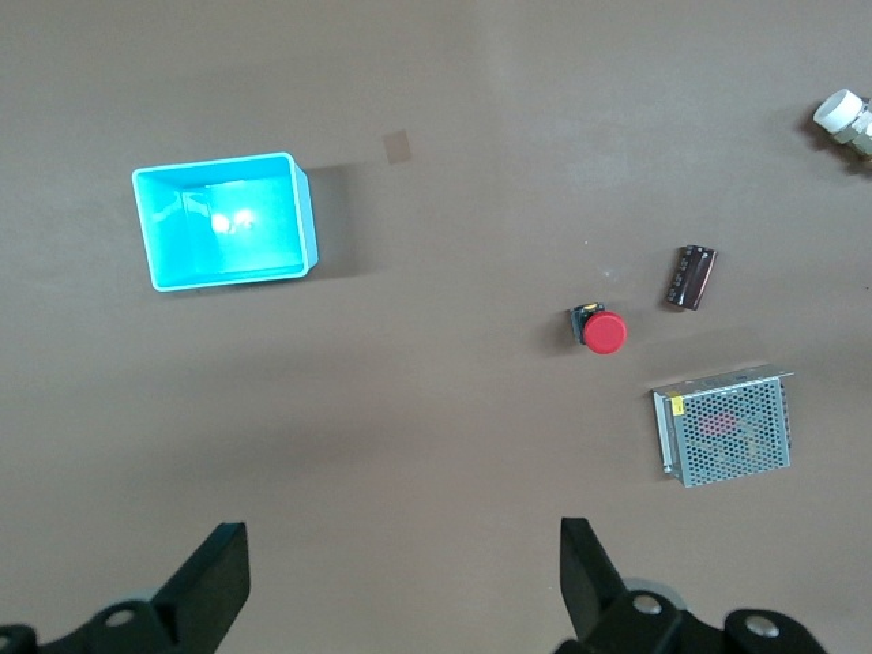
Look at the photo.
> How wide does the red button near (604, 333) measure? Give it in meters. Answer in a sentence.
The width across the red button near (604, 333) works out to 0.040 m.
